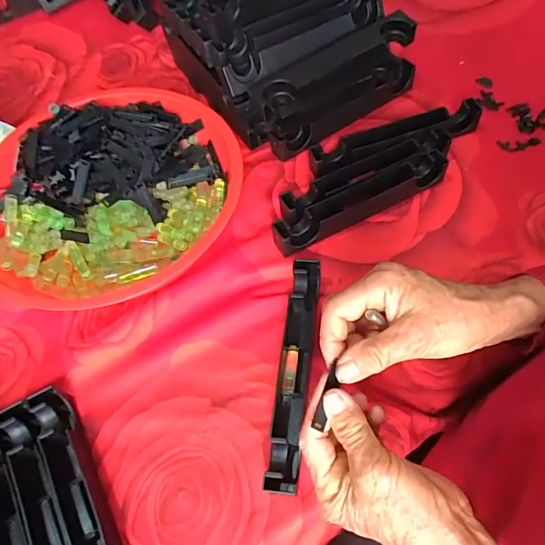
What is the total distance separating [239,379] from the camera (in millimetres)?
397

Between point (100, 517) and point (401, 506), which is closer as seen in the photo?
point (401, 506)

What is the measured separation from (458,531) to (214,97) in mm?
505

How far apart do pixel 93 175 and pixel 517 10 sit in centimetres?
59.9

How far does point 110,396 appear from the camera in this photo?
402 mm

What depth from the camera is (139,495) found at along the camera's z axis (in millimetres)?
358

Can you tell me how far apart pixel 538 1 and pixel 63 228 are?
2.226ft

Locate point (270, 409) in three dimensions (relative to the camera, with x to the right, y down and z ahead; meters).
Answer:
(-0.001, 0.115, 0.377)

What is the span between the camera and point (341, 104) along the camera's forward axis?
51.9cm

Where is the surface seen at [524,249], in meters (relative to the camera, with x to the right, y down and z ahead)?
(0.251, -0.023, 0.441)

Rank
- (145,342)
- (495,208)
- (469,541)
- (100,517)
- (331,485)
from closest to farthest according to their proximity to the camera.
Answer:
(469,541)
(331,485)
(100,517)
(145,342)
(495,208)

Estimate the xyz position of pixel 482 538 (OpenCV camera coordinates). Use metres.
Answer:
(0.119, 0.150, 0.241)

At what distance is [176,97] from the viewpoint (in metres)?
0.483

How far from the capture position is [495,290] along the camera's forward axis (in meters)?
0.283

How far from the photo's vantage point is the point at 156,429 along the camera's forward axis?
0.381 meters

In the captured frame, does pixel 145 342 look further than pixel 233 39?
No

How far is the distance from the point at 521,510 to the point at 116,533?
0.285 meters

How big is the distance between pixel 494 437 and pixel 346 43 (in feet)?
1.345

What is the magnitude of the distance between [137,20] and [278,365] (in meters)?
0.534

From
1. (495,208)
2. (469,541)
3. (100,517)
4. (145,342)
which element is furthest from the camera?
(495,208)

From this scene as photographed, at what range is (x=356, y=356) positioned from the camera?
0.923 ft

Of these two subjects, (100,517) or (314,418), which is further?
(100,517)

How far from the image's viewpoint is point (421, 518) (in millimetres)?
233
